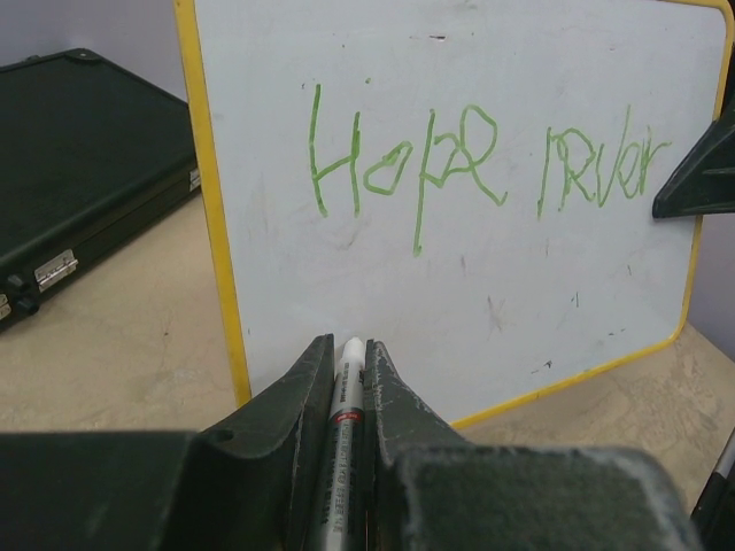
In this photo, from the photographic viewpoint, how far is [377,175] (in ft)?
0.590

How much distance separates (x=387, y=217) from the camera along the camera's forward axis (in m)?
0.187

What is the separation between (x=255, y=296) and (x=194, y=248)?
0.297 meters

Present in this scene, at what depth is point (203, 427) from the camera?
32.8 centimetres

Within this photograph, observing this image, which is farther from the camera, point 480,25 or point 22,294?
point 22,294

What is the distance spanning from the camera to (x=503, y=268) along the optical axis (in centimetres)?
22.2

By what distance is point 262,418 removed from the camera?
0.264 ft

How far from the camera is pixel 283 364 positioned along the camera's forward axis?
7.17 inches

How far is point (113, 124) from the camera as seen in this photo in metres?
0.424

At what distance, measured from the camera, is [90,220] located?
350 millimetres

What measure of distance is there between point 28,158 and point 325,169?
0.332 m

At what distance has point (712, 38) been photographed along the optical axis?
24.7 centimetres

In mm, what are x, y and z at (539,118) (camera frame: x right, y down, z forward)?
(77, -75, 209)

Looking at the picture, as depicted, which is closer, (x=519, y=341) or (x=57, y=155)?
(x=519, y=341)

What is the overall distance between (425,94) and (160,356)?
0.953 ft

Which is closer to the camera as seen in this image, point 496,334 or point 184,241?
point 496,334

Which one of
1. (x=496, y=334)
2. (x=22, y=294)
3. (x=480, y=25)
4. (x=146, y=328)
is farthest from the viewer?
(x=146, y=328)

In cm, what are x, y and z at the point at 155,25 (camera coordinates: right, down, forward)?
(-25.5, -29.5, 51.6)

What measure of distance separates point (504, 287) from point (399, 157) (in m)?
0.089

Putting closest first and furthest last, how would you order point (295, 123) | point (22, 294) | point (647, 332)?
1. point (295, 123)
2. point (647, 332)
3. point (22, 294)

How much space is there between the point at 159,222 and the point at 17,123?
0.136 m

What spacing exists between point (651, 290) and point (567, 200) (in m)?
0.105

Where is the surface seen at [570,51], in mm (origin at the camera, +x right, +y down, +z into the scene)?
(91, -106, 206)
